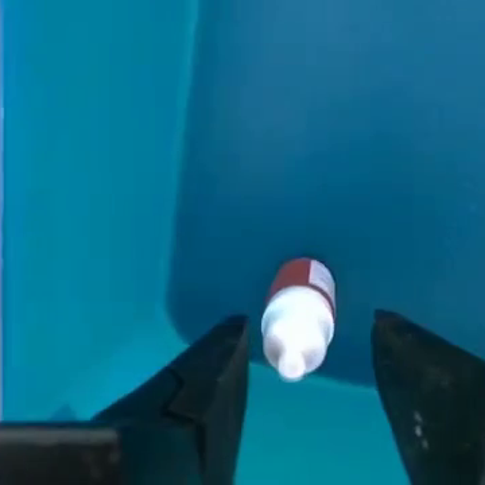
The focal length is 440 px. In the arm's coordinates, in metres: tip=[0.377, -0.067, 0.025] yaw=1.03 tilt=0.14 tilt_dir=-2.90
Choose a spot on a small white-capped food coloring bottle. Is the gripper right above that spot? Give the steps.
Small white-capped food coloring bottle: pixel (297, 318)
Spot straight below the gripper: (306, 322)
Gap right in the image: about -0.001 m
Gap up in the image: about 0.006 m
Image right, in the arm's axes = (cos(yaw), sin(yaw)) = (cos(1.03), sin(1.03)) = (0.515, 0.857)
Image up, in the arm's axes = (-sin(yaw), cos(yaw)) = (-0.857, 0.515)
Move = gap right * image right + gap up * image up = -0.001 * (0.515, 0.857) + 0.006 * (-0.857, 0.515) = (-0.006, 0.002) m
Target = tip + move = (0.377, -0.067) + (-0.006, 0.002) = (0.371, -0.065) m
Distance to move = sqrt((-0.006)^2 + 0.002^2) = 0.006 m
Lined up (within 0.02 m)? 0.006 < 0.02, so yes
